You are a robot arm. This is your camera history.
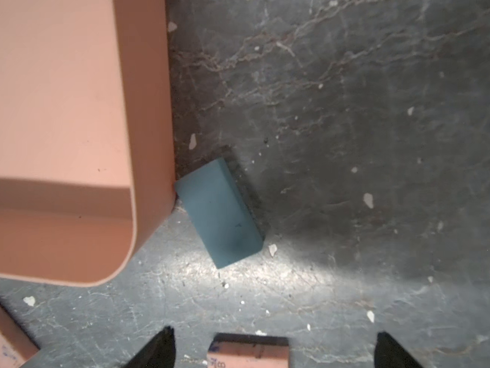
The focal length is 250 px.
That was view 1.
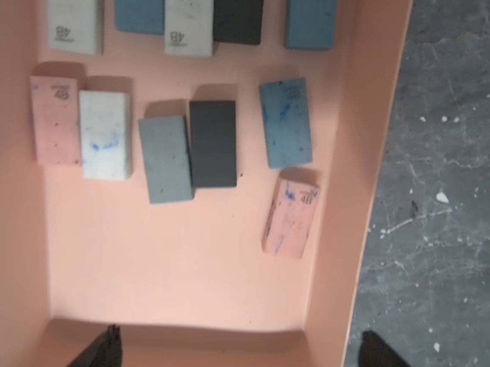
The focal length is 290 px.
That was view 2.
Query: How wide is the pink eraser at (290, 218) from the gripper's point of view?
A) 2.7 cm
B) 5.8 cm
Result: A) 2.7 cm
